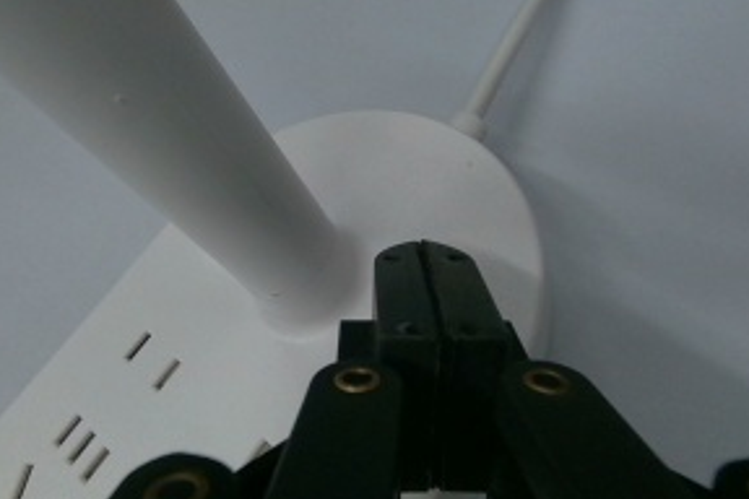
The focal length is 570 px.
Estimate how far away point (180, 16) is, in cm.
7.2
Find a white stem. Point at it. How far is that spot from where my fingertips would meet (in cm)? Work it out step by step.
Where the fingertips would meet: pixel (405, 279), depth ~ 11.2 cm
White stem: pixel (55, 3), depth ~ 5.9 cm
Ahead = object depth - fingertip depth = 5.9 - 11.2 = -5.3 cm
Right of the fingertips ~ -4.1 cm
Down from the fingertips ~ -3.2 cm
Distance = sqrt(ahead**2 + right**2 + down**2) = sqrt((-5.3)**2 + (-4.1)**2 + (-3.2)**2) = 7.4 cm
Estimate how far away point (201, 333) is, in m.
0.133
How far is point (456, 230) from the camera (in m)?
0.126
